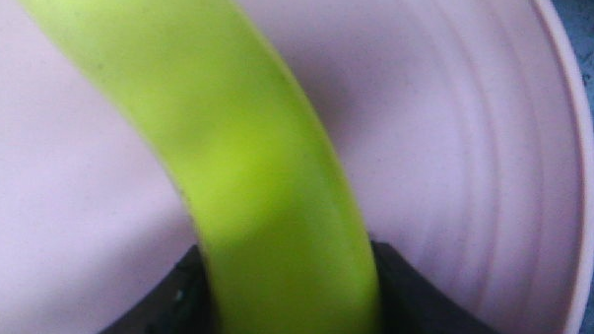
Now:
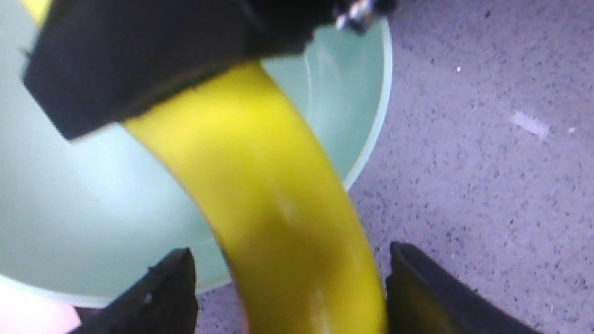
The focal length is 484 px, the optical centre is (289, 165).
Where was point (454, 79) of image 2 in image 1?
out of view
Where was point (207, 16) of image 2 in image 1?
out of view
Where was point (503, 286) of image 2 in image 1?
out of view
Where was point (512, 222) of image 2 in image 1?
out of view
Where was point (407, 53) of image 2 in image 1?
out of view
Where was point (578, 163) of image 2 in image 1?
out of view
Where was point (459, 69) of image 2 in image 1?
out of view
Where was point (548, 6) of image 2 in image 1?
out of view
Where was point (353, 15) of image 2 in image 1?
moved
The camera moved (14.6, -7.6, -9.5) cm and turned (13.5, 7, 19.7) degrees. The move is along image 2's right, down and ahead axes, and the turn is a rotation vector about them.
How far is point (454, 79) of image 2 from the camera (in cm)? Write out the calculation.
In image 1: out of view, so can't triangulate
Depth by eye ~ 30.8 cm
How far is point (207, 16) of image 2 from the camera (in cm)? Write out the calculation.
In image 1: out of view, so can't triangulate
Depth by eye ~ 8.1 cm
